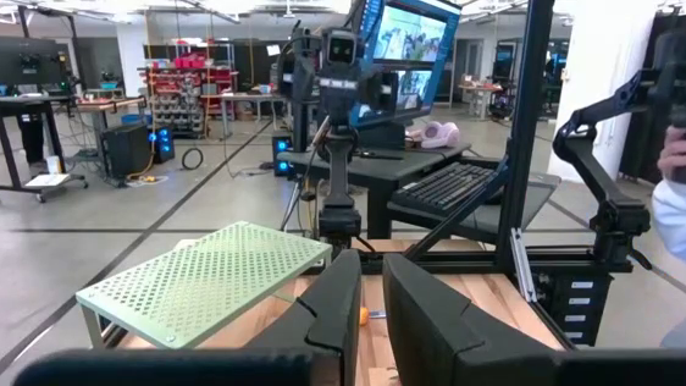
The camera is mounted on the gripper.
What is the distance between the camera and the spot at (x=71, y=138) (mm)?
Maybe 3750 millimetres.

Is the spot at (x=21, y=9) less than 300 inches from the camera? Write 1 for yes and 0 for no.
1

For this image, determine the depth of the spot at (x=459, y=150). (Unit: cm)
It's about 102.2 centimetres away.

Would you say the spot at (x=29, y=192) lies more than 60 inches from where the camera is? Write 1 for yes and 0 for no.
1

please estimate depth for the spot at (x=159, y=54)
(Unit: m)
Roughly 4.083 metres.

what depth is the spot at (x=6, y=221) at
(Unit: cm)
250.3 centimetres.

